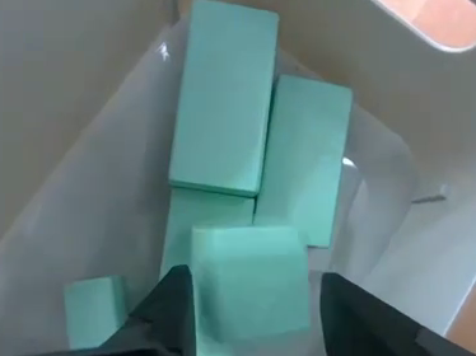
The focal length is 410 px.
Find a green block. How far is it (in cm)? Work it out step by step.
Position in the image: (248, 267)
Opposite edges: (249, 228), (251, 340)
Apparent size = √((251 - 249)² + (340 - 228)²) = 112 px
Real size ≈ 3.0 cm
Distance = focal length · real size / apparent size = 410 · 3.0 / 112 = 11.0 cm
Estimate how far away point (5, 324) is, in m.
0.147
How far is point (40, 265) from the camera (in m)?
0.150
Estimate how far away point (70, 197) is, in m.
0.153
